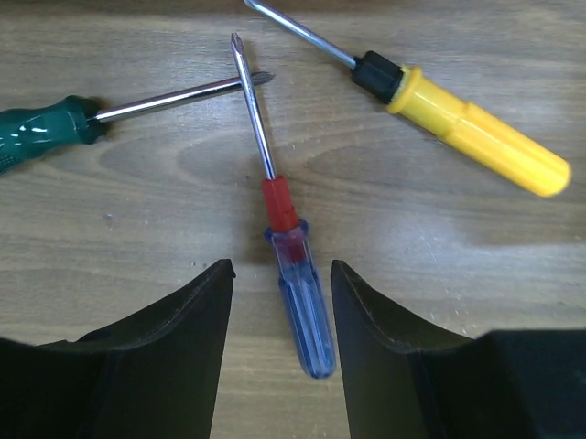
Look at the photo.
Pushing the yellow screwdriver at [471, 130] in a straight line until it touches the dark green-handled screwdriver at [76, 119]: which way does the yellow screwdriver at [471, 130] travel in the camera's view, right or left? left
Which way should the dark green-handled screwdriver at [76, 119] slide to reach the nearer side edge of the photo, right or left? left
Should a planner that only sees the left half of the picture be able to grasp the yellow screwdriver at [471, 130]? no
